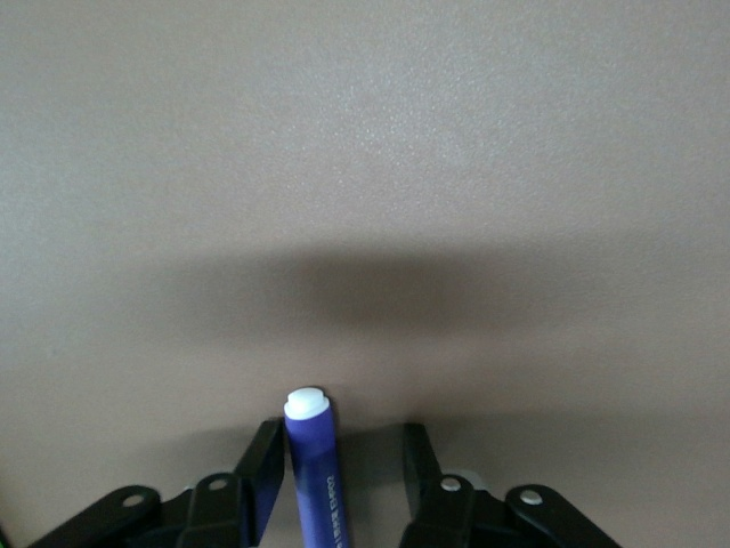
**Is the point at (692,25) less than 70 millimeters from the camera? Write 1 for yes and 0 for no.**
0

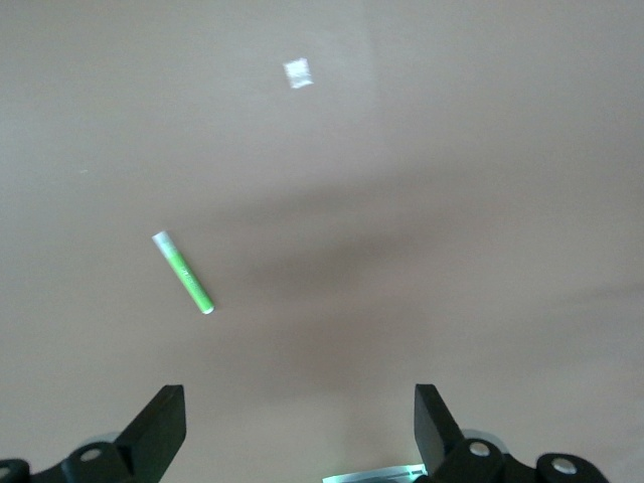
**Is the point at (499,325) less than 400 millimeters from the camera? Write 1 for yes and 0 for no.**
0

